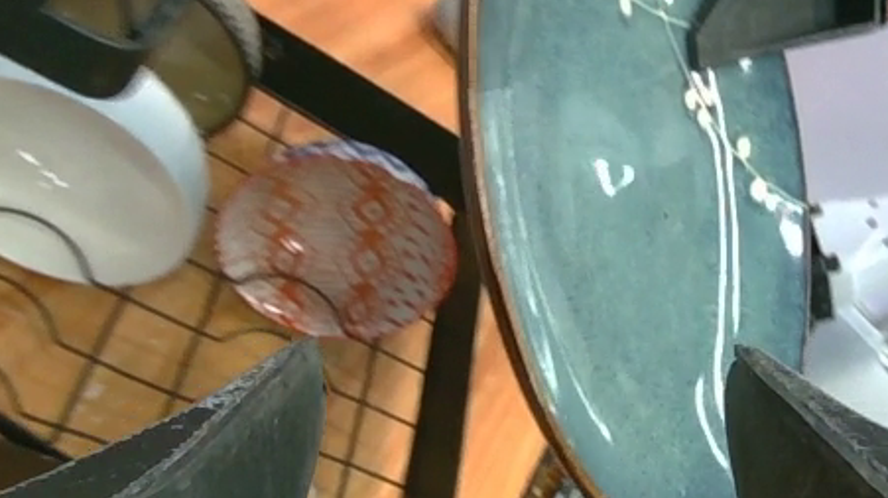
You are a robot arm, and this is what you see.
The white bowl at (8, 146) lies roughly 31.5 centimetres from the fingertips.
Distance from the claw tips to the red patterned bowl at (333, 235) is estimated at 33.9 centimetres.
With respect to the gripper tips, the lateral displacement of the large dark blue-grey speckled plate at (634, 176) is 3.1 centimetres to the right.
Counting only the direction the gripper points, the large dark blue-grey speckled plate at (634, 176) is ahead of the jaw tips by 9.2 centimetres.
